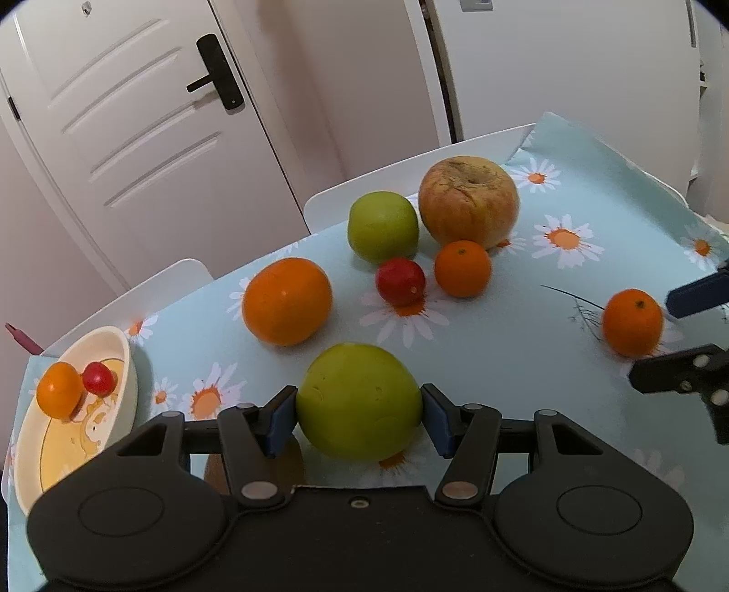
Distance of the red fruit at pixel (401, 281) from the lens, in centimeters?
20.7
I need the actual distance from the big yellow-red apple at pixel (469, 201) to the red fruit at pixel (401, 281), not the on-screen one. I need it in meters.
0.067
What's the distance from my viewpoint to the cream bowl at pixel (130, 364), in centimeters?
21.3
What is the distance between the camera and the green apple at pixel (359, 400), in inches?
4.8
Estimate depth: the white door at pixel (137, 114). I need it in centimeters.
76.3
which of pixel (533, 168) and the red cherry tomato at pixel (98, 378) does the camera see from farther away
pixel (533, 168)
